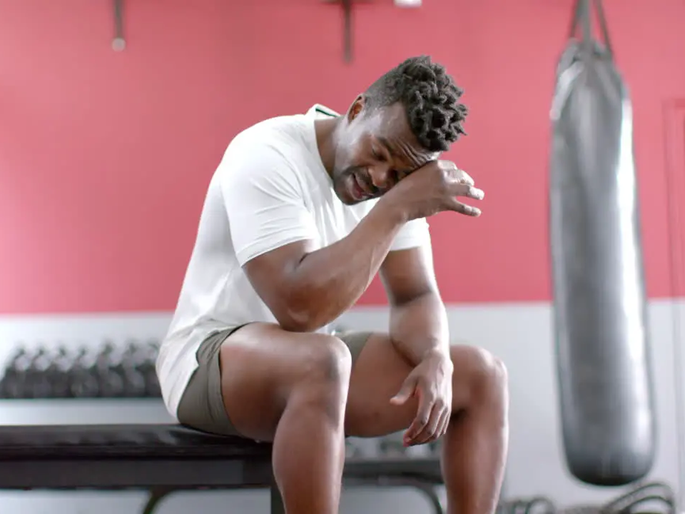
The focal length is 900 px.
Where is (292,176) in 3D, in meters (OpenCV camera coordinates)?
(-0.08, -0.13, 1.40)

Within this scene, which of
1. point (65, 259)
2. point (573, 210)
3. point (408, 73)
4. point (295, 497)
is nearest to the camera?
point (295, 497)

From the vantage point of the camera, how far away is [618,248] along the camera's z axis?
2593 millimetres

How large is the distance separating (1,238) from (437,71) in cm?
284

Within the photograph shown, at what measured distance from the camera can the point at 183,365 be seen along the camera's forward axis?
1454 millimetres

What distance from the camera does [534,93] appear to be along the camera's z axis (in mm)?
3869

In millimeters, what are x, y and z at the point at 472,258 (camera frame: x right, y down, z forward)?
(547, 4, 3784)

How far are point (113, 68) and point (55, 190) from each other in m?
0.59

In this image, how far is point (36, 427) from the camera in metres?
1.47

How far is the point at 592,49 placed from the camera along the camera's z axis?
2.72 meters

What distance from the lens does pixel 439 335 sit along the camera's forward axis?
1412 mm

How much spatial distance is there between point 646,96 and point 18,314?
2.82m

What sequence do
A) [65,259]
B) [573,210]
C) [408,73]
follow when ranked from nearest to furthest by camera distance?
[408,73] < [573,210] < [65,259]

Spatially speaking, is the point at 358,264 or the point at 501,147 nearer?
the point at 358,264

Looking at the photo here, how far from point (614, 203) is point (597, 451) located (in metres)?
0.71

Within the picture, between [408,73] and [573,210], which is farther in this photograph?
[573,210]

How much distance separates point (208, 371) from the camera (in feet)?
4.47

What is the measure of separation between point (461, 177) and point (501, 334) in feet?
8.06

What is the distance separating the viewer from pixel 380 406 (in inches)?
55.3

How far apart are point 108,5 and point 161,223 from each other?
1002mm

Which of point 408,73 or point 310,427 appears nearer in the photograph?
point 310,427

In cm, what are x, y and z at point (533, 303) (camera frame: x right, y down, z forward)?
(80, 20, 374)

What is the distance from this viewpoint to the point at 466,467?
1.33 meters
